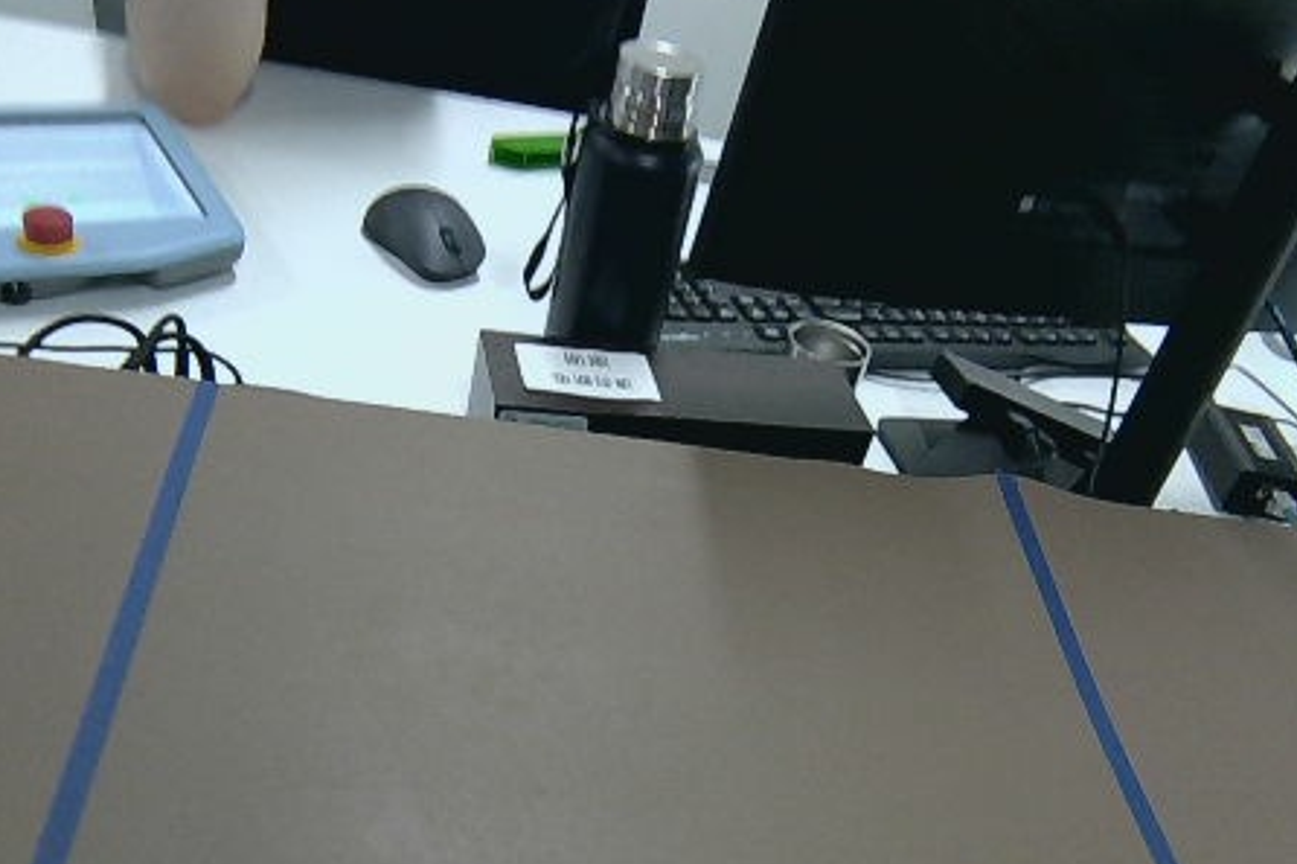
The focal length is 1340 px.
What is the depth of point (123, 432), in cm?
57.6
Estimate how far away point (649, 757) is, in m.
0.501
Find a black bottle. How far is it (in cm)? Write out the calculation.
Pixel: (638, 158)
Edge pixels: (597, 347), (664, 43)
Size in the image = √((664 - 597)² + (347 - 43)²) = 311 px
Real size ≈ 16.9 cm
Distance from the camera = focal length · real size / size in the image = 1340 · 16.9 / 311 = 72.8 cm
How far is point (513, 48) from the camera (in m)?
1.165
